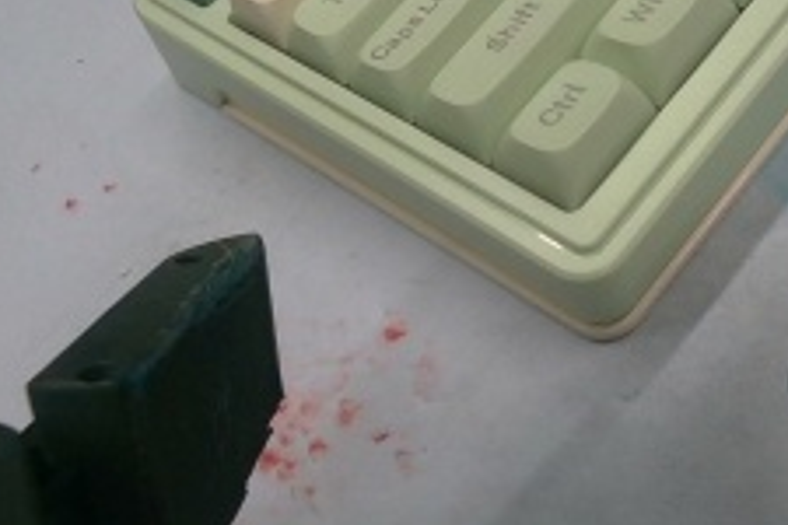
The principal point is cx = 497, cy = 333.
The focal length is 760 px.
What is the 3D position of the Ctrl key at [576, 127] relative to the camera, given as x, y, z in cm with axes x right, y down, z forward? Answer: (1.2, -3.2, 11.8)
